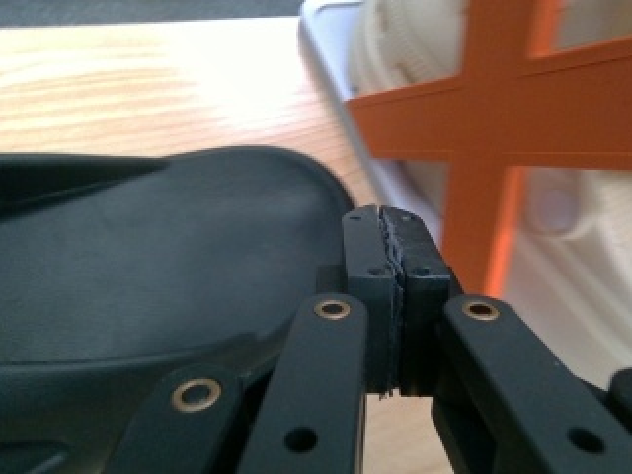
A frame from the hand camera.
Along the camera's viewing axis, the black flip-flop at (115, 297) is 6 inches out.
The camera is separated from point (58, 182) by 7 inches.
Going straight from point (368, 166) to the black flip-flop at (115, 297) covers 5 inches.
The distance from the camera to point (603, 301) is 6 inches.
